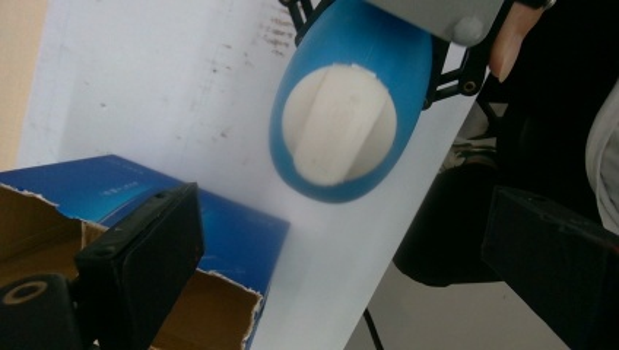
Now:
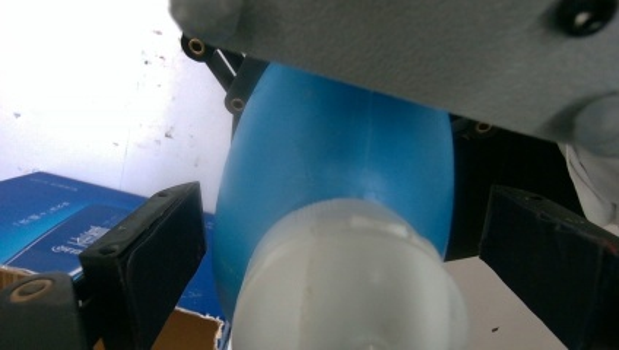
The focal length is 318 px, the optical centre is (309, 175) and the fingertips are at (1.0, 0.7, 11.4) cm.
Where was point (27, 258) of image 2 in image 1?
[111, 222]
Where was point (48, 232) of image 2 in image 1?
[125, 204]
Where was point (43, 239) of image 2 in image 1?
[121, 209]
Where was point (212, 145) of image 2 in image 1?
[260, 146]
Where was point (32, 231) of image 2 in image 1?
[113, 201]
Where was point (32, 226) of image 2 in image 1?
[112, 198]
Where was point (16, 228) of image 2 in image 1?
[100, 197]
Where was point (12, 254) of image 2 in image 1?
[101, 217]
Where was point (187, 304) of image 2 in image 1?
[234, 277]
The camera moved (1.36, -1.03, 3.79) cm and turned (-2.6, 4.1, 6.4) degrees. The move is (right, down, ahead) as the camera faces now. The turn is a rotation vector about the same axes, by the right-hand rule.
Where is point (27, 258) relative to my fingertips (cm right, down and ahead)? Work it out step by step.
Match in image 1: (111, 222)
Lens distortion: small
Without the rotation = (111, 222) rotated by (2.6, -4.1, -6.4) degrees = (86, 233)
Disparity in x = 86 - 27 = 59 px
Pixels from centre = 86 - 309 = -223 px
Depth = (focal length × move right - pixels from centre × move ahead) / disparity = (318 × 1.36 - (-223) × 3.79) / 59 = (432.48 - (-845.17)) / 59 = 1277.65 / 59 = 21.7 cm
Right of the camera ≈ -19.5 cm
Down from the camera ≈ 5.8 cm
From the fingertips = (right, down, depth) - fingertips = (-19.5, 5.8, 21.7) - (1.0, 0.7, 11.4) = (-20.5, 5.1, 10.3) cm
Would closing now pinch that exact spot? no
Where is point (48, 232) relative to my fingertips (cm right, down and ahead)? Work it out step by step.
Match in image 1: (125, 204)
Lens distortion: small
Without the rotation = (125, 204) rotated by (2.6, -4.1, -6.4) degrees = (98, 213)
Disparity in x = 98 - 48 = 50 px
Pixels from centre = 98 - 309 = -211 px
Depth = (focal length × move right - pixels from centre × move ahead) / disparity = (318 × 1.36 - (-211) × 3.79) / 50 = (432.48 - (-799.69)) / 50 = 1232.17 / 50 = 24.6 cm
Right of the camera ≈ -20.4 cm
Down from the camera ≈ 4.5 cm
From the fingertips = (right, down, depth) - fingertips = (-20.4, 4.5, 24.6) - (1.0, 0.7, 11.4) = (-21.4, 3.8, 13.2) cm
Would closing now pinch that exact spot? no
